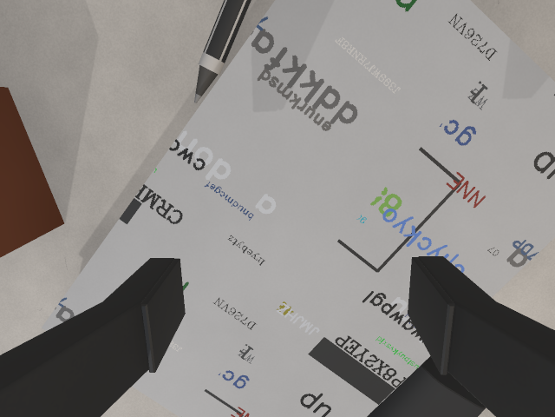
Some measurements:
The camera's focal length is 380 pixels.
* **estimated depth of point [238, 227] (cm):** 15.8
* **estimated depth of the book @ [335, 202] (cm):** 15.4
* **estimated depth of point [407, 144] (cm):** 14.8
* **estimated depth of point [451, 175] (cm):** 15.0
* **estimated depth of point [352, 33] (cm):** 13.8
